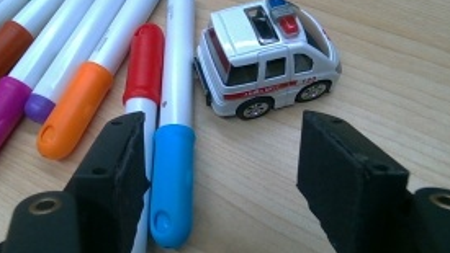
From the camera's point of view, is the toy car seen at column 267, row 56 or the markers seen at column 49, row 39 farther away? It's the markers.
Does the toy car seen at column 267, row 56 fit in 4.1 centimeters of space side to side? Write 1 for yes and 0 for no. 0
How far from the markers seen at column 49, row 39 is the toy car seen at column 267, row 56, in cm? Around 11.1 centimeters, point to point.
